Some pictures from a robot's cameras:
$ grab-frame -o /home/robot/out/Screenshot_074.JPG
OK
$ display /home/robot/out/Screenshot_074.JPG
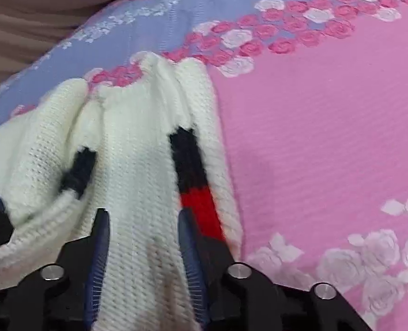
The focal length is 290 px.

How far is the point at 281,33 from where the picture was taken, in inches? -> 12
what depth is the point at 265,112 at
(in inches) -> 9
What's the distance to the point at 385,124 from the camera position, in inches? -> 7
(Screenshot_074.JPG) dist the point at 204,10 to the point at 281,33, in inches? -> 6
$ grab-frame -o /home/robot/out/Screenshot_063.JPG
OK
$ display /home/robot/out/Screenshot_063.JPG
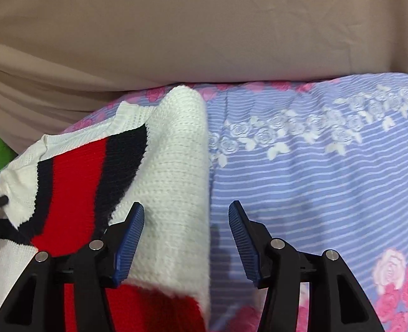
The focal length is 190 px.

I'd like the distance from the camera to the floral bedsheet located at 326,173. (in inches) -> 6
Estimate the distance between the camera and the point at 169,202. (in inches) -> 5
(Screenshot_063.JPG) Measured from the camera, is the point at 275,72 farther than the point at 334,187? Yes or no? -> Yes
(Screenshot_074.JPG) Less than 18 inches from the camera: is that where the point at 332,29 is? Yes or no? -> Yes
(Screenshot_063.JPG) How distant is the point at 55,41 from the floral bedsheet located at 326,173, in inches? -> 13
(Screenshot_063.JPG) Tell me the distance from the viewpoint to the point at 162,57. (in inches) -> 8
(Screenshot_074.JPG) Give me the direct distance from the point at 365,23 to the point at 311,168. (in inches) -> 8
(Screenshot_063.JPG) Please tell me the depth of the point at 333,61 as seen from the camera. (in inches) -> 7
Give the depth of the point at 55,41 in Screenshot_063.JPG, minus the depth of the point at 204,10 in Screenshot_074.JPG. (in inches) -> -9
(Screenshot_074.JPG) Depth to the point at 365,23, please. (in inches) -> 10
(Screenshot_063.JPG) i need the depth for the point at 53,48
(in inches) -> 6
